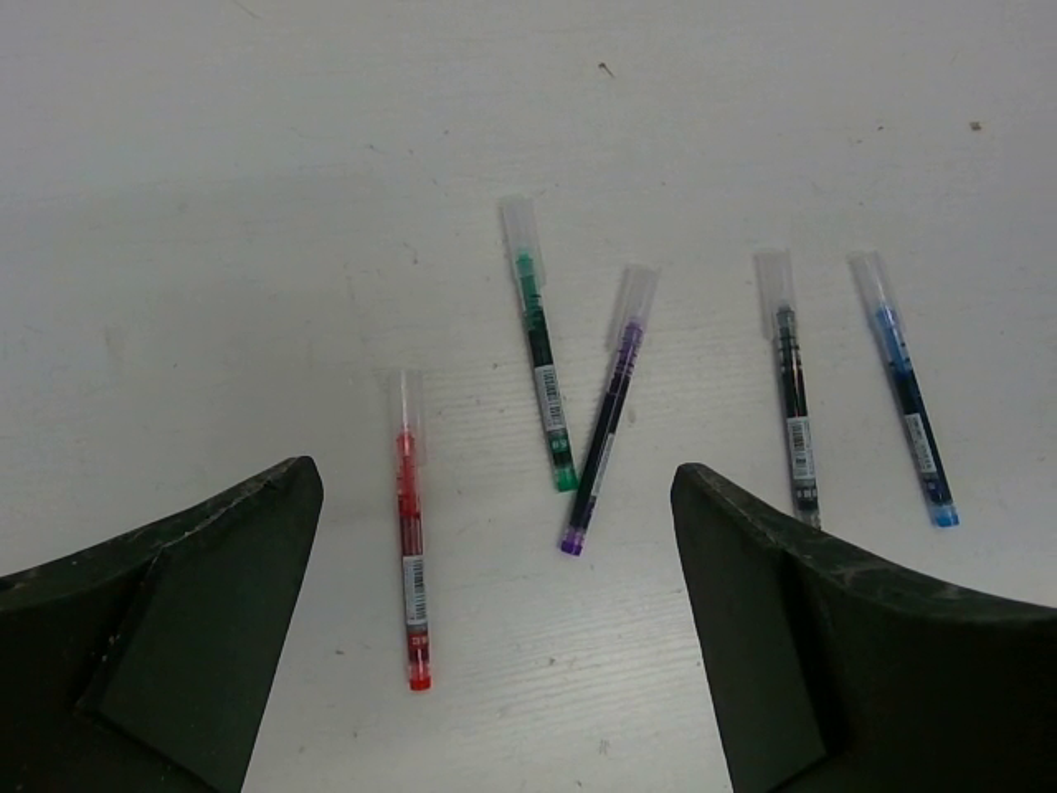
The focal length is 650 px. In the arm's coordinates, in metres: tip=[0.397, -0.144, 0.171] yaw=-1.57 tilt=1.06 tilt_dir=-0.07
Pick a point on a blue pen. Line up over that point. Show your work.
Blue pen: at (867, 265)
Going straight down, the gripper lands at: (462, 494)
Error right in the picture ≈ 0.206 m
Error up in the picture ≈ 0.119 m
Picture right, in the arm's axes = (cos(yaw), sin(yaw)) = (cos(-1.57), sin(-1.57)) = (0.001, -1.000)
Picture up, in the arm's axes = (-sin(yaw), cos(yaw)) = (1.000, 0.001)
Move = error right × picture right + error up × picture up = 0.206 × (0.001, -1.000) + 0.119 × (1.000, 0.001) = (0.119, -0.206) m
New position = tip + move = (0.397, -0.144) + (0.119, -0.206) = (0.516, -0.350) m
Length of the move = √(0.119² + (-0.206)²) = 0.238 m
Already lined up (within 0.02 m)? 0.238 ≥ 0.02, so no
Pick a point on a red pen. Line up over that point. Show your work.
Red pen: at (405, 389)
Going straight down, the gripper lands at: (462, 494)
Error right in the picture ≈ -0.027 m
Error up in the picture ≈ 0.047 m
Picture right, in the arm's axes = (cos(yaw), sin(yaw)) = (cos(-1.57), sin(-1.57)) = (0.001, -1.000)
Picture up, in the arm's axes = (-sin(yaw), cos(yaw)) = (1.000, 0.001)
Move = error right × picture right + error up × picture up = -0.027 × (0.001, -1.000) + 0.047 × (1.000, 0.001) = (0.047, 0.027) m
New position = tip + move = (0.397, -0.144) + (0.047, 0.027) = (0.444, -0.117) m
Length of the move = √(0.047² + 0.027²) = 0.054 m
Already lined up (within 0.02 m)? 0.054 ≥ 0.02, so no
